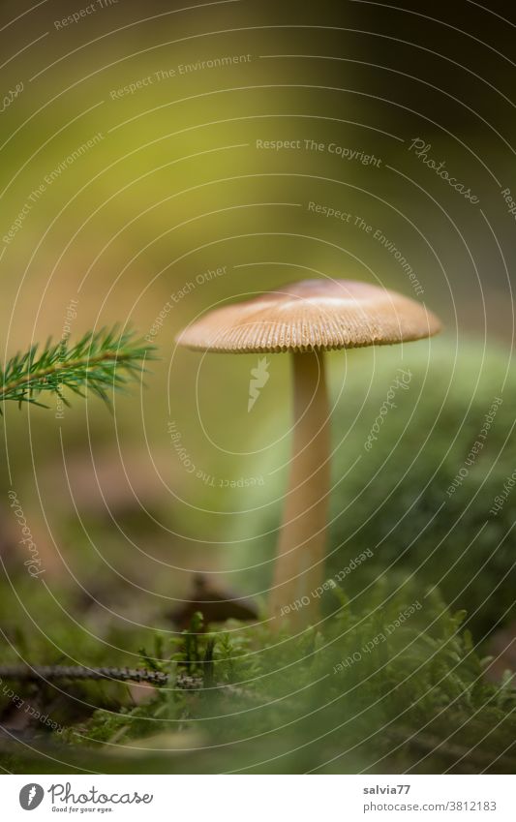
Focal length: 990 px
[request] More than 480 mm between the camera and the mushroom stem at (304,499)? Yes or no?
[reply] no
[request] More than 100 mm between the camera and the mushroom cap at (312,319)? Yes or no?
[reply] yes
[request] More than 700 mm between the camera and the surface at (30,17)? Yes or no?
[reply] no
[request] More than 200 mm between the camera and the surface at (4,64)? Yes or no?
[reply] yes
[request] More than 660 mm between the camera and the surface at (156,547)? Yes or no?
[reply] no
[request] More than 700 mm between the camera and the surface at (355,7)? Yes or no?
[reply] no
